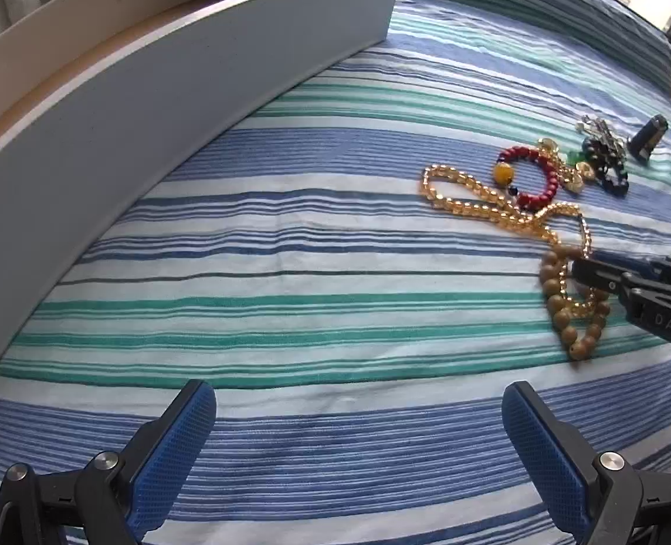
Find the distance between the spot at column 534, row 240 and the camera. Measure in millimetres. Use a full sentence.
The spot at column 534, row 240 has a depth from the camera of 233 mm.
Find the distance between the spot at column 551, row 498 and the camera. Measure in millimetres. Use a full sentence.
The spot at column 551, row 498 has a depth from the camera of 67 mm.
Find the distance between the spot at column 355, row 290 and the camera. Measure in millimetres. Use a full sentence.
The spot at column 355, row 290 has a depth from the camera of 201 mm.
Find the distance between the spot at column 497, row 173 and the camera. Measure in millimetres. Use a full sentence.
The spot at column 497, row 173 has a depth from the camera of 250 mm.
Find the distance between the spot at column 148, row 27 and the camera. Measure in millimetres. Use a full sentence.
The spot at column 148, row 27 has a depth from the camera of 347 mm.
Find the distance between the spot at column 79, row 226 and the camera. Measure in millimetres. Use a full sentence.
The spot at column 79, row 226 has a depth from the camera of 180 mm.
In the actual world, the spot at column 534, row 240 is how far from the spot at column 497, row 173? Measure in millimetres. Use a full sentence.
The distance from the spot at column 534, row 240 to the spot at column 497, row 173 is 58 mm.
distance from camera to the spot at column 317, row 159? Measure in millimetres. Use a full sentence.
The spot at column 317, row 159 is at a depth of 245 mm.
